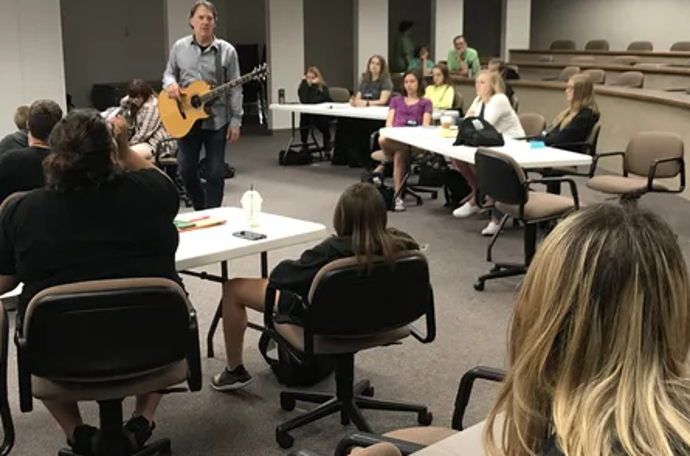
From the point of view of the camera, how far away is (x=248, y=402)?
3.78m

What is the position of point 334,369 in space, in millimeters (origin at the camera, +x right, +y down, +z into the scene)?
(-49, 630, 3991)

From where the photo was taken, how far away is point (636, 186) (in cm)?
628

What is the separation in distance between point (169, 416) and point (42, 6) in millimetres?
8587

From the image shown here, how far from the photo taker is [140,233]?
2.84m

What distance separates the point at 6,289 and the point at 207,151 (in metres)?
3.59

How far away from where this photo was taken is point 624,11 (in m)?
17.4

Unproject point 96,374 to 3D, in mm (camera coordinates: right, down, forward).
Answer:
(-741, 437, 2676)

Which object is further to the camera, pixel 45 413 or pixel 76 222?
pixel 45 413

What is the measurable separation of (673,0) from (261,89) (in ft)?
27.1

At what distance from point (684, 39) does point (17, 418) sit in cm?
1556

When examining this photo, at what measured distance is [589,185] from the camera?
20.5 feet

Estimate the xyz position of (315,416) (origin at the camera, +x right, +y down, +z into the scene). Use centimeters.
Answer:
(-11, 72, 341)

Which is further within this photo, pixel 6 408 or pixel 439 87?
pixel 439 87

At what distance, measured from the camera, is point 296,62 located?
530 inches

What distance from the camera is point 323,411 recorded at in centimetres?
345

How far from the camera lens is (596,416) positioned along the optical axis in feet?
3.62

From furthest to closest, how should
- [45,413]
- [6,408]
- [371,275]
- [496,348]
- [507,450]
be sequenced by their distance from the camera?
[496,348]
[45,413]
[371,275]
[6,408]
[507,450]

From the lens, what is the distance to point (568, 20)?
18340 millimetres

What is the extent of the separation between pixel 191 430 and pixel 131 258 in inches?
38.6

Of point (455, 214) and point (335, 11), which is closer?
point (455, 214)

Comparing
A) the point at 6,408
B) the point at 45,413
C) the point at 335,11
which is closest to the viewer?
the point at 6,408

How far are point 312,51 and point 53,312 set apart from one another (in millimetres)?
13573
